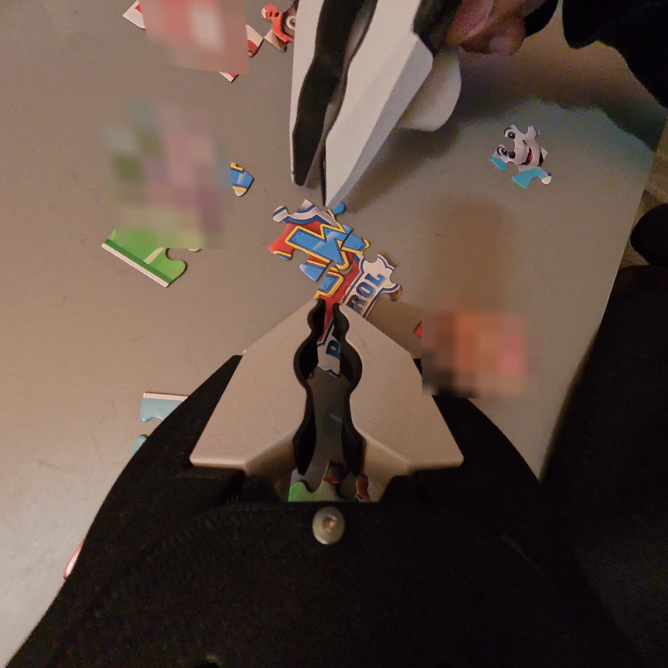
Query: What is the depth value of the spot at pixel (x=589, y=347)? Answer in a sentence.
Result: The z-distance from the camera to the spot at pixel (x=589, y=347) is 185 mm.
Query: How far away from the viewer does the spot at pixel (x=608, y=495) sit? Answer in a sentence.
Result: Relative to the camera, the spot at pixel (x=608, y=495) sits at a depth of 135 mm.
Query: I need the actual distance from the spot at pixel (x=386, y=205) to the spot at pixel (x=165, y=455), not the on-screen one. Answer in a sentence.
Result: The spot at pixel (x=165, y=455) lies at a distance from the spot at pixel (x=386, y=205) of about 168 mm.
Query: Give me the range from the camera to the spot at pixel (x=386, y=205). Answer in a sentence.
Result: In camera coordinates, the spot at pixel (x=386, y=205) has a depth of 172 mm.
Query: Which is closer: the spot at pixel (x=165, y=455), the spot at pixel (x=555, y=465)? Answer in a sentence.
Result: When the spot at pixel (x=165, y=455) and the spot at pixel (x=555, y=465) are compared by distance to the camera, the closer is the spot at pixel (x=165, y=455).
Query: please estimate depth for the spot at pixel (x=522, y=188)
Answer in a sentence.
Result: By my estimate, the spot at pixel (x=522, y=188) is 194 mm from the camera.
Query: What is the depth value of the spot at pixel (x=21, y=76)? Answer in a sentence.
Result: The distance between the lens and the spot at pixel (x=21, y=76) is 143 mm.
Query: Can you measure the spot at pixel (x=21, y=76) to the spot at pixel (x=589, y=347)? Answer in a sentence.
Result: Going straight from the spot at pixel (x=21, y=76) to the spot at pixel (x=589, y=347) covers 359 mm.
